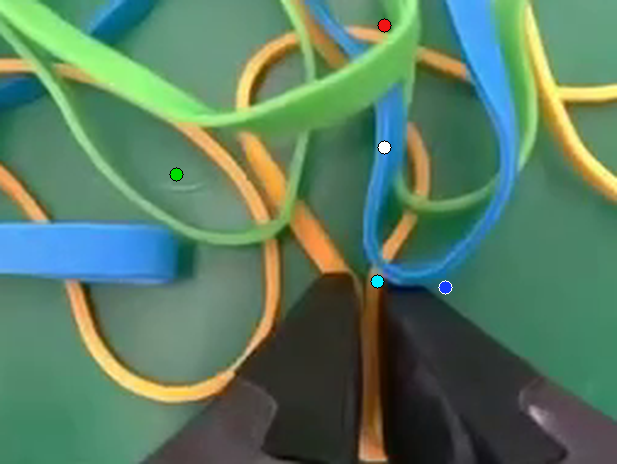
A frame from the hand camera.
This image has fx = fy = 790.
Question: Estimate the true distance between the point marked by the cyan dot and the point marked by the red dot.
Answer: 3.6 centimeters

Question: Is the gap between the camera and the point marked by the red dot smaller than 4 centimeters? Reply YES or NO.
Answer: NO

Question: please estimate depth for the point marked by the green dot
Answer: 10.7 centimeters

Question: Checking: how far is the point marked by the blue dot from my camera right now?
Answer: 10.8 centimeters

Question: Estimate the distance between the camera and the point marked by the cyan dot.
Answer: 10.5 centimeters

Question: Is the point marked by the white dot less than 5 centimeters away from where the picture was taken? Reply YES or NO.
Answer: NO

